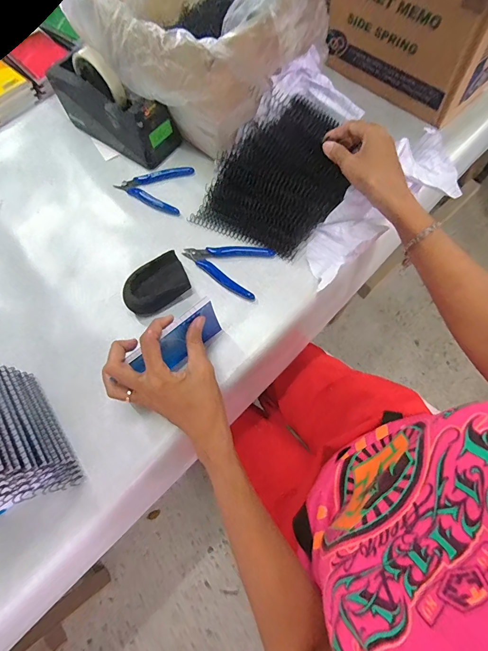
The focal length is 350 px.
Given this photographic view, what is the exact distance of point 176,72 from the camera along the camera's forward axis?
0.422 meters

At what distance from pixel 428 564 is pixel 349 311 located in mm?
1073

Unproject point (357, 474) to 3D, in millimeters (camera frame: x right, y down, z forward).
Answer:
(125, 163, 384)

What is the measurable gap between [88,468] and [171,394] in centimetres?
13.5

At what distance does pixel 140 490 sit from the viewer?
0.386 meters

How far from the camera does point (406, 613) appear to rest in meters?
0.201

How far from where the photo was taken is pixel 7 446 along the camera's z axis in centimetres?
31.8

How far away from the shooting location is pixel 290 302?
456 millimetres

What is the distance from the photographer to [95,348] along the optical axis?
0.449 metres

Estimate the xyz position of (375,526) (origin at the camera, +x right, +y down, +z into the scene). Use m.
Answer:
(0.099, 0.152, 0.266)

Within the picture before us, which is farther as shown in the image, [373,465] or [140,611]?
[140,611]

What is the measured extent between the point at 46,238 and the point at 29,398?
24.5cm

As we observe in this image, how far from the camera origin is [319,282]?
1.492 feet

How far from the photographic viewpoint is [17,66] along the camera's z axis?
1.970 ft

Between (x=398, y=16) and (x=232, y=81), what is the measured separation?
0.265 m

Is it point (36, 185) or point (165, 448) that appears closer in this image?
point (165, 448)

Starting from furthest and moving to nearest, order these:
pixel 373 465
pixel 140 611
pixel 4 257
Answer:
pixel 140 611
pixel 4 257
pixel 373 465

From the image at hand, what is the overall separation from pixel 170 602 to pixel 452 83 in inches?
50.92

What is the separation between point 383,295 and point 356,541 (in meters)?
1.097

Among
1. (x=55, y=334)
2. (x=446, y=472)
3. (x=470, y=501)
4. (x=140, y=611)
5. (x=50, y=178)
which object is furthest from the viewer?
(x=140, y=611)

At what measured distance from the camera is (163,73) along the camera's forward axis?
1.406 feet

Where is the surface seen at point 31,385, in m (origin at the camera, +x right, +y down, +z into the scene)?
(-0.248, 0.070, 0.409)

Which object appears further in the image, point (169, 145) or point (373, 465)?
point (169, 145)
